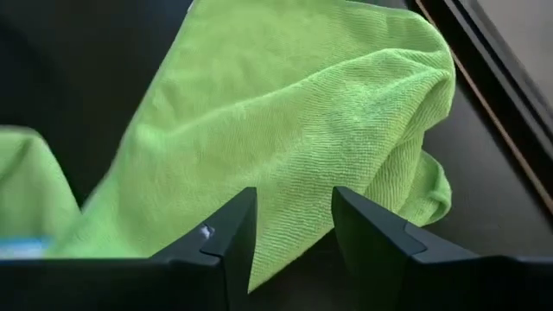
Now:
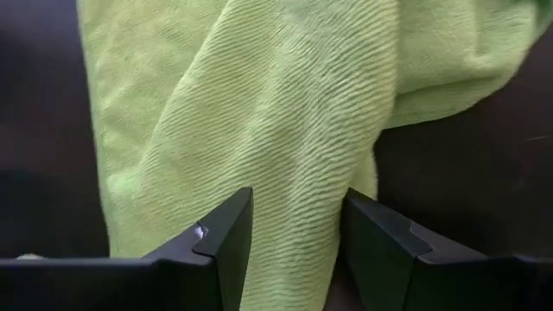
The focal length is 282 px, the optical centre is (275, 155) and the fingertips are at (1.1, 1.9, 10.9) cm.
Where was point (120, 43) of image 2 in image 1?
[208, 43]
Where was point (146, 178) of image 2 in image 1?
[173, 147]
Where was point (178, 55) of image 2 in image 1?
[241, 83]
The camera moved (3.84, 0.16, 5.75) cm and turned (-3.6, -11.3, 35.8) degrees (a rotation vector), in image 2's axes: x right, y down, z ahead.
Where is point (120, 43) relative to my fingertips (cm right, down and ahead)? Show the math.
Match in image 1: (208, 43)
Lens distortion: small
With the camera's turn undone = (208, 43) rotated by (3.6, 11.3, -35.8) degrees = (204, 72)
Parallax in x = 204 − 120 = 84 px
Pixels from centre = 204 − 275 = -71 px
Depth = (focal length × move right − pixels from centre × move ahead) / parallax = (282 × 3.84 − (-71) × 5.75) / 84 = (1082.88 − (-408.25)) / 84 = 1491.13 / 84 = 17.8 cm
Right of the camera = (x − centre x) × depth / focal length = (120 − 275) × 17.8 / 282 = -9.8 cm
Down from the camera = (y − centre y) × depth / focal length = (43 − 155) × 17.8 / 282 = -7.1 cm
Offset = (right, down, depth) − fingertips = (-9.8, -7.1, 17.8) − (1.1, 1.9, 10.9) = (-10.9, -9.0, 6.9) cm
Would closing now pinch that exact spot? no
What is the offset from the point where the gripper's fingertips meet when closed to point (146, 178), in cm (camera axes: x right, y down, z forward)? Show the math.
Match in image 1: (173, 147)
Lens distortion: small
With the camera's turn undone = (173, 147) rotated by (3.6, 11.3, -35.8) degrees = (238, 173)
Parallax in x = 238 − 146 = 92 px
Pixels from centre = 238 − 275 = -37 px
Depth = (focal length × move right − pixels from centre × move ahead) / parallax = (282 × 3.84 − (-37) × 5.75) / 92 = (1082.88 − (-212.75)) / 92 = 1295.63 / 92 = 14.1 cm
Right of the camera = (x − centre x) × depth / focal length = (146 − 275) × 14.1 / 282 = -6.4 cm
Down from the camera = (y − centre y) × depth / focal length = (178 − 155) × 14.1 / 282 = 1.2 cm
Offset = (right, down, depth) − fingertips = (-6.4, 1.2, 14.1) − (1.1, 1.9, 10.9) = (-7.5, -0.7, 3.2) cm
Would closing now pinch that exact spot? no
